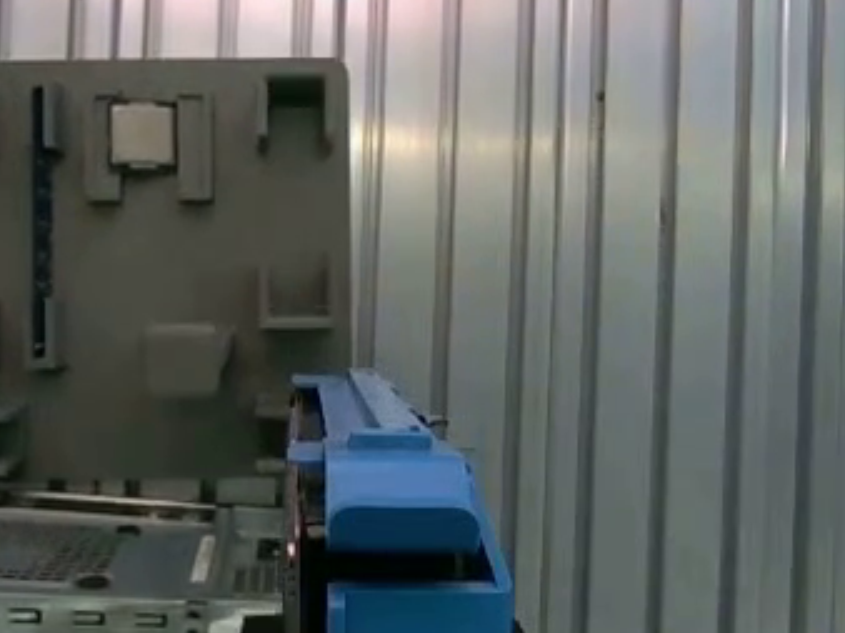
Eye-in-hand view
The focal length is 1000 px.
If the photo were rotated 360 degrees, which side would the small square chip near [141, 138] end up on, left or right? left
Sorting detections by x descending, would the small square chip near [141, 138] come after or before an object sitting exactly at the image centre? after
